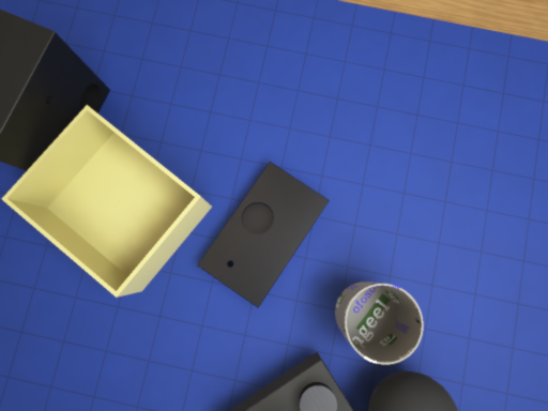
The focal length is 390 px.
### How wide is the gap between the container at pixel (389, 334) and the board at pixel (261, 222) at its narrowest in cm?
About 5 cm

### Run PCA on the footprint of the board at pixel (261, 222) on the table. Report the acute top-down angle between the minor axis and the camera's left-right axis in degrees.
About 34°

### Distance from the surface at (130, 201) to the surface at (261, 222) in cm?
About 12 cm

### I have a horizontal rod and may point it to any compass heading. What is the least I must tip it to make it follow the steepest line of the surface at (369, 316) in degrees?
About 0°

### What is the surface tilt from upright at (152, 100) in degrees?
About 90°

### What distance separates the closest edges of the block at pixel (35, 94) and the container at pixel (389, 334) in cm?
About 27 cm

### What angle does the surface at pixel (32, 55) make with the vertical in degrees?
About 90°

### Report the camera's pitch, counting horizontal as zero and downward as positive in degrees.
About 82°

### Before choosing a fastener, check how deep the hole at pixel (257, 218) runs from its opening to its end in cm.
About 1 cm

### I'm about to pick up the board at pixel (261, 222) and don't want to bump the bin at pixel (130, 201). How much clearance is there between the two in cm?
About 2 cm

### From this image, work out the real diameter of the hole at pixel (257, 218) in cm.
About 3 cm

